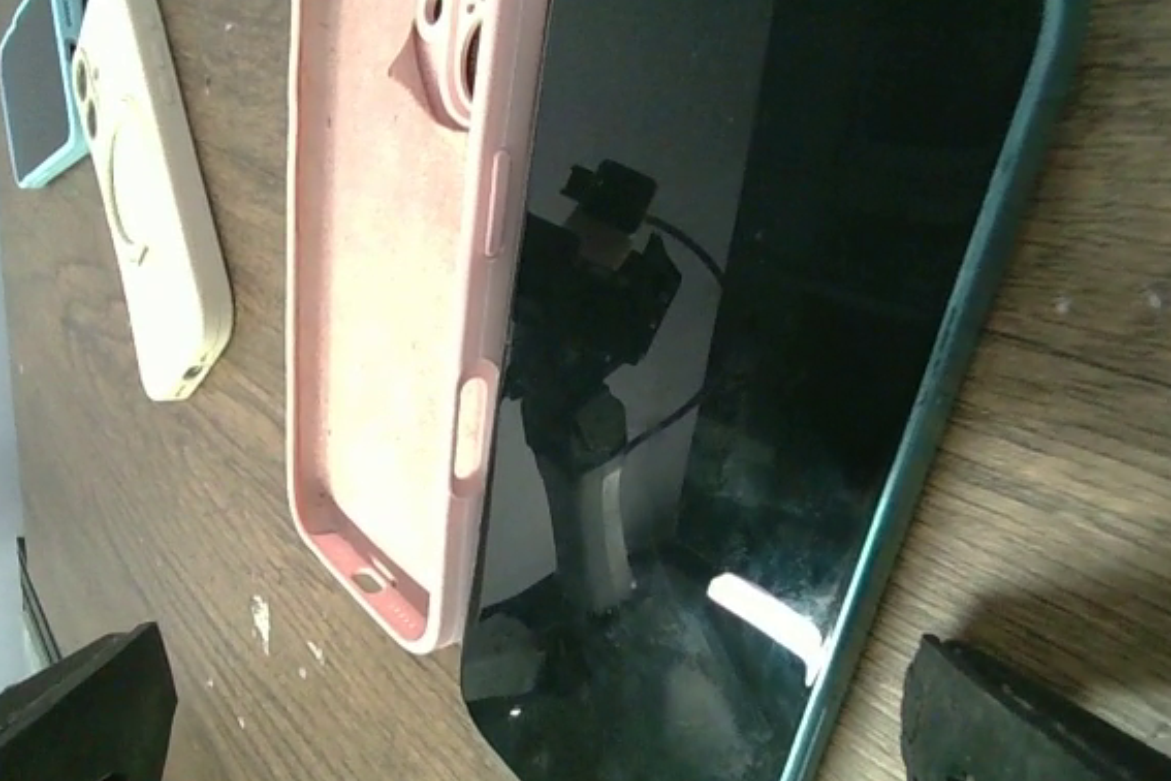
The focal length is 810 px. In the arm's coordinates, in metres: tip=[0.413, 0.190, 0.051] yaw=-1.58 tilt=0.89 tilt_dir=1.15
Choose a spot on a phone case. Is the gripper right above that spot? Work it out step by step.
Phone case: pixel (122, 79)
Spot straight below the gripper: (702, 626)
Offset right in the picture ≈ -0.249 m
Offset up in the picture ≈ 0.123 m
Picture right, in the arm's axes = (cos(yaw), sin(yaw)) = (cos(-1.58), sin(-1.58)) = (-0.009, -1.000)
Picture up, in the arm's axes = (-sin(yaw), cos(yaw)) = (1.000, -0.009)
Move = offset right · picture right + offset up · picture up = -0.249 · (-0.009, -1.000) + 0.123 · (1.000, -0.009) = (0.125, 0.248) m
New position = tip + move = (0.413, 0.190) + (0.125, 0.248) = (0.538, 0.438) m
Length of the move = √(0.125² + 0.248²) = 0.278 m
Lined up (within 0.02 m)? 0.278 ≥ 0.02, so no
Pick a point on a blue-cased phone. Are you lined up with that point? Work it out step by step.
Blue-cased phone: pixel (44, 135)
Spot straight below the gripper: (702, 626)
Offset right in the picture ≈ -0.391 m
Offset up in the picture ≈ 0.125 m
Picture right, in the arm's axes = (cos(yaw), sin(yaw)) = (cos(-1.58), sin(-1.58)) = (-0.009, -1.000)
Picture up, in the arm's axes = (-sin(yaw), cos(yaw)) = (1.000, -0.009)
Move = offset right · picture right + offset up · picture up = -0.391 · (-0.009, -1.000) + 0.125 · (1.000, -0.009) = (0.129, 0.390) m
New position = tip + move = (0.413, 0.190) + (0.129, 0.390) = (0.542, 0.580) m
Length of the move = √(0.129² + 0.390²) = 0.411 m
Lined up (within 0.02 m)? 0.411 ≥ 0.02, so no
